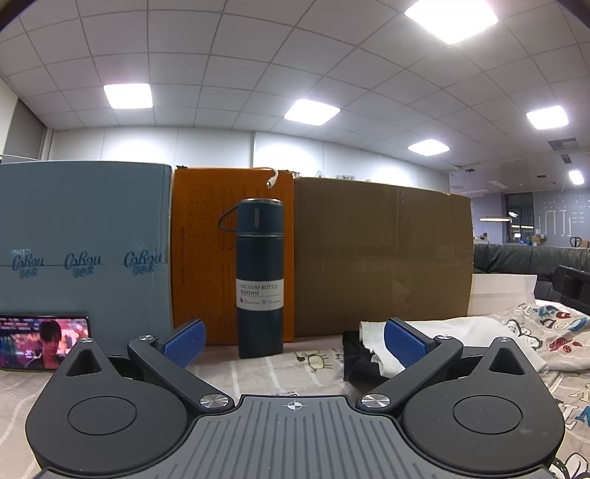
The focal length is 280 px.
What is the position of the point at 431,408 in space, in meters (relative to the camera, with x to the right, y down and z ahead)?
(0.032, 0.037, 0.054)

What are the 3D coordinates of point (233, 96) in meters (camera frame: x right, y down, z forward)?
(-0.784, -1.873, 2.828)

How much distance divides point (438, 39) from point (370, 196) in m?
2.25

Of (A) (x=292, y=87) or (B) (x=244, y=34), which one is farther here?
(A) (x=292, y=87)

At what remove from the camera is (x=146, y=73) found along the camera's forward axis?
7.047 ft

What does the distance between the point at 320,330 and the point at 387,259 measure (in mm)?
170

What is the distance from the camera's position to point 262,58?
2.14 m

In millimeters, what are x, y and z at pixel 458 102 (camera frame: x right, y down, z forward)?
(1790, -1720, 2387)

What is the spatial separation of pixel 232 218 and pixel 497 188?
573.2cm

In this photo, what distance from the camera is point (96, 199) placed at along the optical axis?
0.27m

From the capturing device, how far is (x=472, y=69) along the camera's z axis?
1.77 m

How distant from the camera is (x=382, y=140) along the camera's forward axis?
3.79 metres

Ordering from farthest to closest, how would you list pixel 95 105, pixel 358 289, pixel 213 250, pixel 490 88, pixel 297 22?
pixel 95 105, pixel 490 88, pixel 297 22, pixel 358 289, pixel 213 250

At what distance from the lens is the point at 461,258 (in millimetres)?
501

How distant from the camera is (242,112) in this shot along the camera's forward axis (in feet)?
10.54

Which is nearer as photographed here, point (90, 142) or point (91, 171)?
point (91, 171)

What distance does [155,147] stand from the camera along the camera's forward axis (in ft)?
10.86

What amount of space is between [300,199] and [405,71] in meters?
2.60

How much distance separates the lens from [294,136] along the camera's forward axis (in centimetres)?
390.1

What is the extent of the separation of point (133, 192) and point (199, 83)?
3.00 metres

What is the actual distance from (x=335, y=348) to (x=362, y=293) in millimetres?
120

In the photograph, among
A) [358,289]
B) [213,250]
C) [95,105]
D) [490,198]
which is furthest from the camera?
[490,198]

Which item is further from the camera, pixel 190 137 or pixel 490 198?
pixel 490 198
